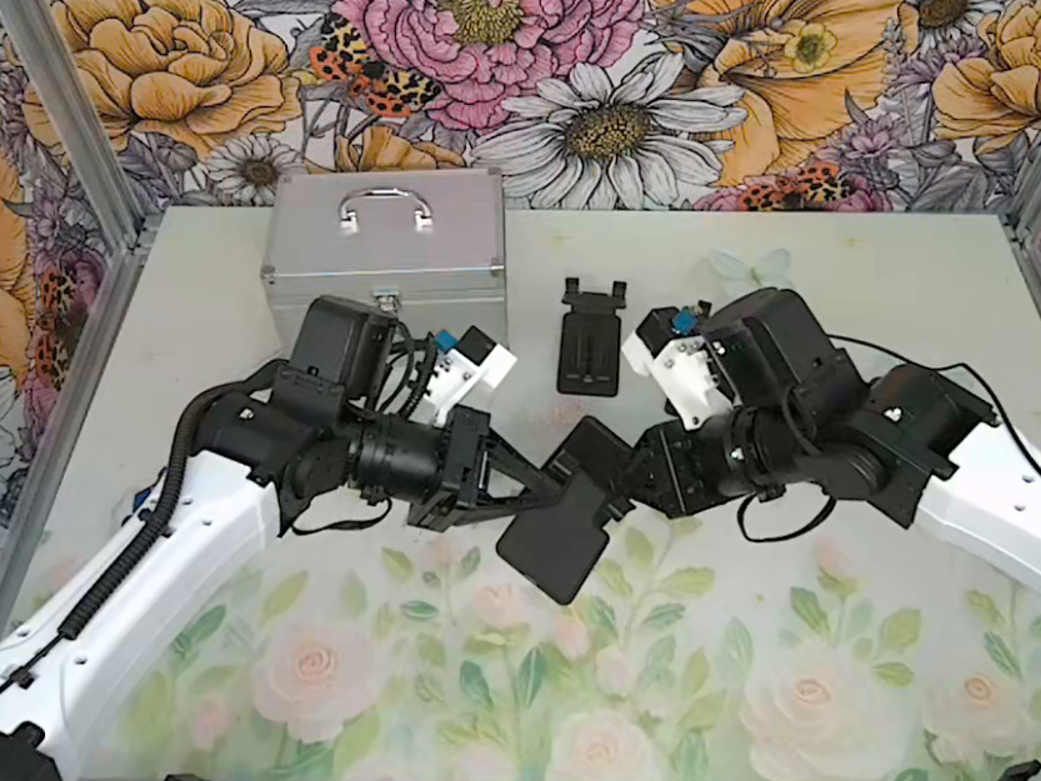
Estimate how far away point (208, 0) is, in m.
1.032
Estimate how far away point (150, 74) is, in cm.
110.7
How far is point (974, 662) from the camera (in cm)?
87.8
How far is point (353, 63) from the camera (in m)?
1.097
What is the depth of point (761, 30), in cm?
106.6
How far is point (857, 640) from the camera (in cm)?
89.0
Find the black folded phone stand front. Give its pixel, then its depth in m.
(591, 336), 1.029 m
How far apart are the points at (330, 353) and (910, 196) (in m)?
0.917
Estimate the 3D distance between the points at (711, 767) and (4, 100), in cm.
96.5
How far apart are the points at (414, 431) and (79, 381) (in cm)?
65.9
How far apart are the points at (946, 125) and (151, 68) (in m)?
0.956
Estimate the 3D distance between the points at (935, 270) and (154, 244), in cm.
99.9
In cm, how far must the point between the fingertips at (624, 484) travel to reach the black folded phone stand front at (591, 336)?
29.5
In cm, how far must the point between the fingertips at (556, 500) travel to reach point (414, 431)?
12.2
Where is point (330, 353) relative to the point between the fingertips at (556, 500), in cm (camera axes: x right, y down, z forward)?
-15.0, -11.5, -8.4
